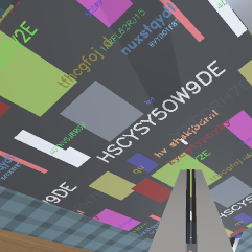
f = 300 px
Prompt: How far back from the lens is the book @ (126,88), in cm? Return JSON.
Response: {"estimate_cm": 13.5}

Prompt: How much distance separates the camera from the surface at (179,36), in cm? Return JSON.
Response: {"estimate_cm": 11.8}

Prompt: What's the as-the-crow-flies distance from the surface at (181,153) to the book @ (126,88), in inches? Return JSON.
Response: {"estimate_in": 2.0}

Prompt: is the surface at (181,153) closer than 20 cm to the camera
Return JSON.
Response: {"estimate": true}

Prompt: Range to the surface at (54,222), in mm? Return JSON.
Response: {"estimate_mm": 245}

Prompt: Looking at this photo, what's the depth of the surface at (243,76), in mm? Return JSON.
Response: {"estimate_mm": 131}

